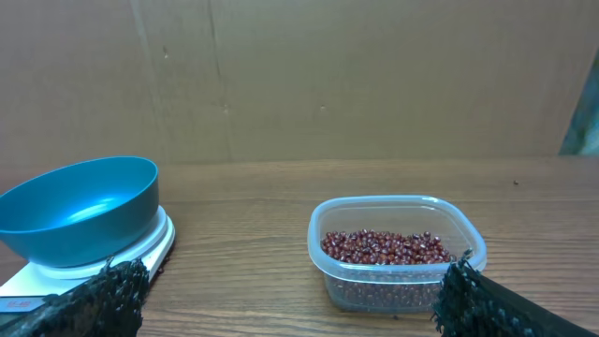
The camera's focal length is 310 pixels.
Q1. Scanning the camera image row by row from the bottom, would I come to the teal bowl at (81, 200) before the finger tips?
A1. No.

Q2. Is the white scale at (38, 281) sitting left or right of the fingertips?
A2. Left for the white scale at (38, 281).

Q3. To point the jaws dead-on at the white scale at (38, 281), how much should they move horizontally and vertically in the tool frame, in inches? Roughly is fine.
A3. You'd move 11 in left and 7 in down.

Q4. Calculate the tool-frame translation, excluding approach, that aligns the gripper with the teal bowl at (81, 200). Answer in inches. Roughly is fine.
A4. It's 11 in left and 5 in down in the gripper's frame.

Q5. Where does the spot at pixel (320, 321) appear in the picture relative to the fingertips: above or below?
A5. In the picture, the spot at pixel (320, 321) is below the fingertips.

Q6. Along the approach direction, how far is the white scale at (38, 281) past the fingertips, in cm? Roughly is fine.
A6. 17 cm.

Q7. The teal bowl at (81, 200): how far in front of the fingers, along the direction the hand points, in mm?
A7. 275 mm in the pointing direction.

